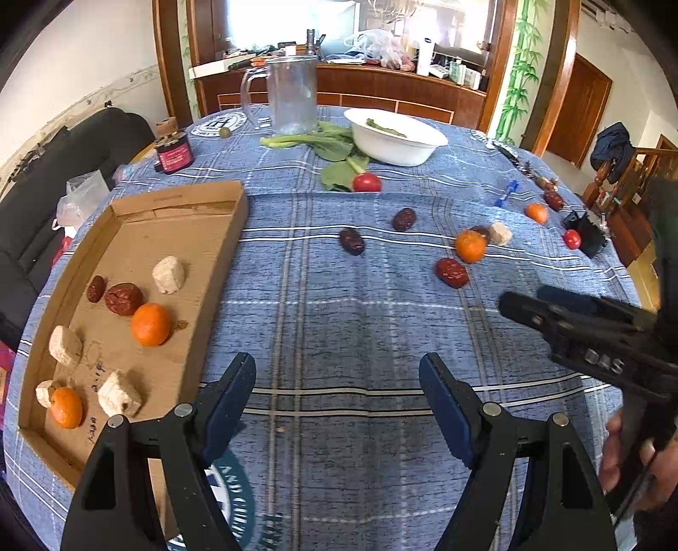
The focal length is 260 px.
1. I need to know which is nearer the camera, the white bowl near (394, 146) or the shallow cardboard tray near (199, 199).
shallow cardboard tray
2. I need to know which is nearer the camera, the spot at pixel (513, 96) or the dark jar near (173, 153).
dark jar near (173, 153)
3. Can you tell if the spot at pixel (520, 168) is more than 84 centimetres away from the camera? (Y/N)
N
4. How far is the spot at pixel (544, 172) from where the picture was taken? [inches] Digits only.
15.7
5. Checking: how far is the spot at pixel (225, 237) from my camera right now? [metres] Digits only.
0.193
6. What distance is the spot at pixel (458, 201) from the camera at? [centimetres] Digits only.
26.6
